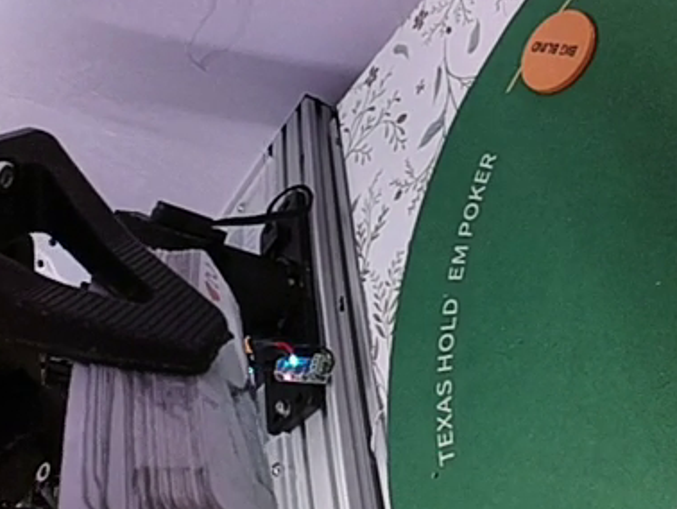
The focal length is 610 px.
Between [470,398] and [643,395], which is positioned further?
[470,398]

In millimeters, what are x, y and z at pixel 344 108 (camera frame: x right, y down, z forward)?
(4, -122, 503)

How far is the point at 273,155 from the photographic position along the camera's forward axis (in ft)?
2.036

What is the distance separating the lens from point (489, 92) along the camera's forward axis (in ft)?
1.101

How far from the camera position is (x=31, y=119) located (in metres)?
0.582

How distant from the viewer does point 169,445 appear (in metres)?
0.087

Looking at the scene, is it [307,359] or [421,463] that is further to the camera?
[307,359]

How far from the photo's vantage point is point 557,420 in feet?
0.768

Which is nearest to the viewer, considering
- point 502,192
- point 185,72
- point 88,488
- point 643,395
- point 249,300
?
point 88,488

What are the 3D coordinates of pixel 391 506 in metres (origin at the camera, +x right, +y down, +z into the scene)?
(0.025, 0.135, 0.308)

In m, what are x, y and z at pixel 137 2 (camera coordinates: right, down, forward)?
(-0.186, -0.220, 0.499)

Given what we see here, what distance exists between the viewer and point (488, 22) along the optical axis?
361 mm

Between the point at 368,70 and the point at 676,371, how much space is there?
36.5cm

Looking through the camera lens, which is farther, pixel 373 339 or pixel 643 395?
pixel 373 339

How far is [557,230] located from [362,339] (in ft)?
0.516

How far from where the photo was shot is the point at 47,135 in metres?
0.140

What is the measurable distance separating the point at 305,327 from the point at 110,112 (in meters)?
0.324

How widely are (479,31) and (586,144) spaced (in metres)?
0.144

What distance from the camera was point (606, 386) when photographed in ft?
0.718

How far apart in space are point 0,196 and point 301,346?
0.310 meters

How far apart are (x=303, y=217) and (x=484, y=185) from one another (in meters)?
0.208

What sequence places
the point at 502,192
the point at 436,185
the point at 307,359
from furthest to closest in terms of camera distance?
1. the point at 307,359
2. the point at 436,185
3. the point at 502,192

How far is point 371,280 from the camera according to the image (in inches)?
15.41
